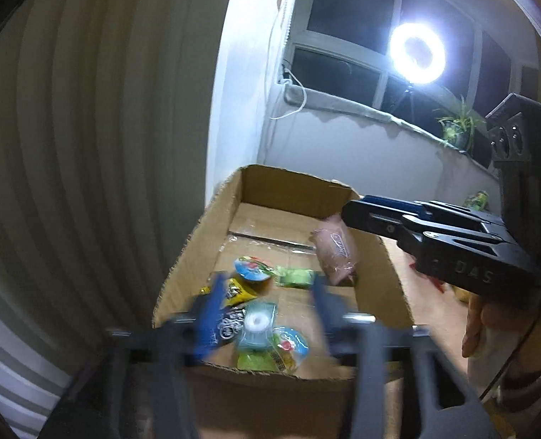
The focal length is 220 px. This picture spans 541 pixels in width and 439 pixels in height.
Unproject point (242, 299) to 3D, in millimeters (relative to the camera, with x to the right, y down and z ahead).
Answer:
(-24, 69, 178)

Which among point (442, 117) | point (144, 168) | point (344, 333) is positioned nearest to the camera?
point (344, 333)

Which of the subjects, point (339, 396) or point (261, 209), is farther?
point (261, 209)

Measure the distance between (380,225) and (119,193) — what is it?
0.767 feet

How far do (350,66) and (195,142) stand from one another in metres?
1.566

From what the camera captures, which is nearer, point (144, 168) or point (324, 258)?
point (144, 168)

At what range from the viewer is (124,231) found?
21.4 cm

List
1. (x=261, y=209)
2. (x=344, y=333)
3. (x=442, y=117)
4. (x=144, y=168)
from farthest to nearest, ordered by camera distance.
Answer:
1. (x=442, y=117)
2. (x=261, y=209)
3. (x=144, y=168)
4. (x=344, y=333)

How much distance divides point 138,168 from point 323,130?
0.718 metres

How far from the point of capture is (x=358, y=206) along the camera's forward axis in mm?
138

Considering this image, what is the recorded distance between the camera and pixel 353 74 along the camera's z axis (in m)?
1.211

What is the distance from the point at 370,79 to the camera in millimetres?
1207

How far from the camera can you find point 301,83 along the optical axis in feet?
4.259

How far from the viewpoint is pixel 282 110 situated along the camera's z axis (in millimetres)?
710

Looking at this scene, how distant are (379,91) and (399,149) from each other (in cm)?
84.3

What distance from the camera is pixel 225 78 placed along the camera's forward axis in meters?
0.163

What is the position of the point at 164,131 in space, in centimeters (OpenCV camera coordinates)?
(-8.3, -7.0, 14.8)

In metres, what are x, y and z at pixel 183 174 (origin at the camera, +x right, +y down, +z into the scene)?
(-0.071, -0.037, 0.168)

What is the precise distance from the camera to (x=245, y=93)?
0.292 metres

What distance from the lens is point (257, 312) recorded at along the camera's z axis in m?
0.158

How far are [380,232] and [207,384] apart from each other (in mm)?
161

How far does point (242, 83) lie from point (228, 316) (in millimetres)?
276

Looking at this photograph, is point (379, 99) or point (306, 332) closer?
point (306, 332)
